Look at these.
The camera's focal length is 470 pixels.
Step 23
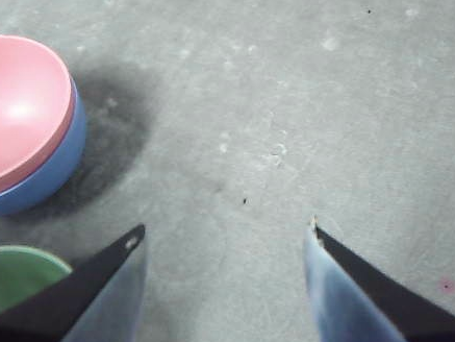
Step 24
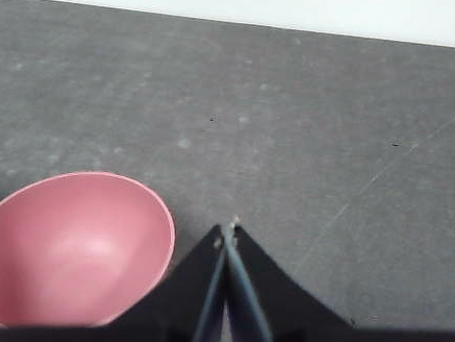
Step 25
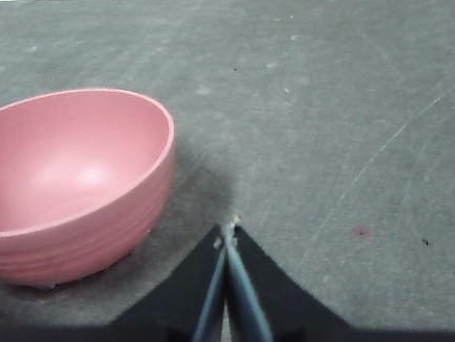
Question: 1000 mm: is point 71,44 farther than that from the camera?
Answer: no

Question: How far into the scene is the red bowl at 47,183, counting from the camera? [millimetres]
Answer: About 338 mm from the camera.

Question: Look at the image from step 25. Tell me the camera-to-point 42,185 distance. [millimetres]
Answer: I'd say 337 mm.

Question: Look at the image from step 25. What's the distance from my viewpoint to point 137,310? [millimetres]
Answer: It's 86 mm away.

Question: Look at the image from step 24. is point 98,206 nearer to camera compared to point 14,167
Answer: yes

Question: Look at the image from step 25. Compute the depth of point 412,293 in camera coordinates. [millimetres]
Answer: About 259 mm from the camera.

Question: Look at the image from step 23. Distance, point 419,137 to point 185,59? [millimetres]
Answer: Around 231 mm, point to point.

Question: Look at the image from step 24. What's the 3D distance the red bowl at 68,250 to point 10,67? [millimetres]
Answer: That's roughly 359 mm.

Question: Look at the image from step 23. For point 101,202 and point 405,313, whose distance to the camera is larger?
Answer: That would be point 101,202.

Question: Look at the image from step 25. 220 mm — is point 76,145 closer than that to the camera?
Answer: no

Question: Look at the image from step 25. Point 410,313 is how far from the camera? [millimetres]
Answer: I'd estimate 249 mm.

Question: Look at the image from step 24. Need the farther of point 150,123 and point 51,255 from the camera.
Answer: Point 150,123, I'd say.

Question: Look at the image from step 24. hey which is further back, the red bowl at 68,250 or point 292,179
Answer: Point 292,179, by depth.

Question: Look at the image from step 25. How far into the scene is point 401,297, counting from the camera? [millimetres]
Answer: It's roughly 258 mm from the lens.

